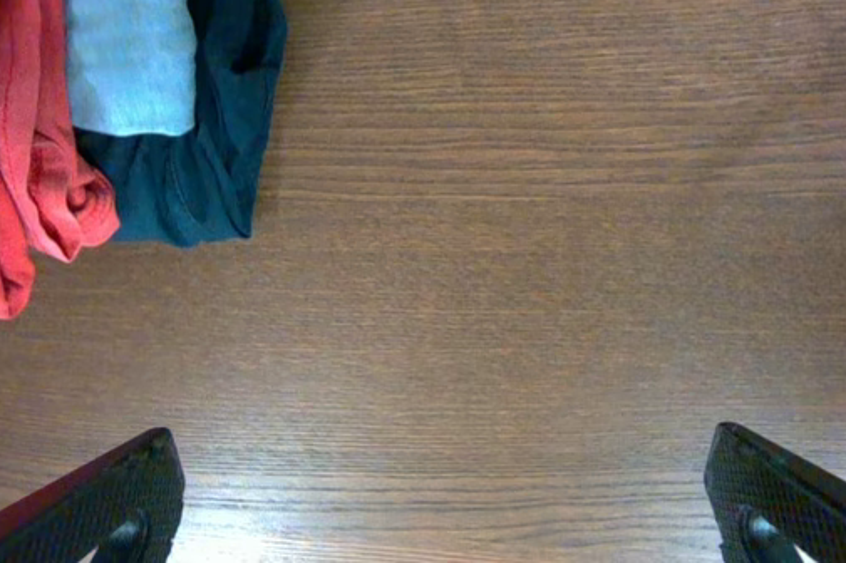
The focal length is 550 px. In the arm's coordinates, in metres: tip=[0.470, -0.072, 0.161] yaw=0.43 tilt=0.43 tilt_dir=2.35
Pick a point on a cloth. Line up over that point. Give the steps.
Cloth: at (9, 193)
Spot straight below the gripper: (498, 313)
Offset right in the picture ~ -0.181 m
Offset up in the picture ~ 0.051 m
Picture right, in the arm's axes = (cos(yaw), sin(yaw)) = (cos(0.43), sin(0.43)) = (0.909, 0.417)
Picture up, in the arm's axes = (-sin(yaw), cos(yaw)) = (-0.417, 0.909)
Move = offset right * picture right + offset up * picture up = -0.181 * (0.909, 0.417) + 0.051 * (-0.417, 0.909) = (-0.186, -0.029) m
Target = tip + move = (0.470, -0.072) + (-0.186, -0.029) = (0.284, -0.101) m
Length of the move = sqrt((-0.186)**2 + (-0.029)**2) = 0.188 m
Lined up before moving (within 0.02 m)? 0.188 >= 0.02, so no
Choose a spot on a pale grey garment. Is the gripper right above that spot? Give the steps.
Pale grey garment: at (133, 42)
Spot straight below the gripper: (498, 313)
Offset right in the picture ~ -0.136 m
Offset up in the picture ~ 0.109 m
Picture right, in the arm's axes = (cos(yaw), sin(yaw)) = (cos(0.43), sin(0.43)) = (0.909, 0.417)
Picture up, in the arm's axes = (-sin(yaw), cos(yaw)) = (-0.417, 0.909)
Move = offset right * picture right + offset up * picture up = -0.136 * (0.909, 0.417) + 0.109 * (-0.417, 0.909) = (-0.169, 0.042) m
Target = tip + move = (0.470, -0.072) + (-0.169, 0.042) = (0.301, -0.030) m
Length of the move = sqrt((-0.169)**2 + 0.042**2) = 0.174 m
Lined up (within 0.02 m)? 0.174 >= 0.02, so no
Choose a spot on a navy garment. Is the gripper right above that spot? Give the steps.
Navy garment: at (185, 176)
Spot straight below the gripper: (498, 313)
Offset right in the picture ~ -0.141 m
Offset up in the picture ~ 0.062 m
Picture right, in the arm's axes = (cos(yaw), sin(yaw)) = (cos(0.43), sin(0.43)) = (0.909, 0.417)
Picture up, in the arm's axes = (-sin(yaw), cos(yaw)) = (-0.417, 0.909)
Move = offset right * picture right + offset up * picture up = -0.141 * (0.909, 0.417) + 0.062 * (-0.417, 0.909) = (-0.154, -0.002) m
Target = tip + move = (0.470, -0.072) + (-0.154, -0.002) = (0.316, -0.074) m
Length of the move = sqrt((-0.154)**2 + (-0.002)**2) = 0.154 m
Lined up (within 0.02 m)? 0.154 >= 0.02, so no
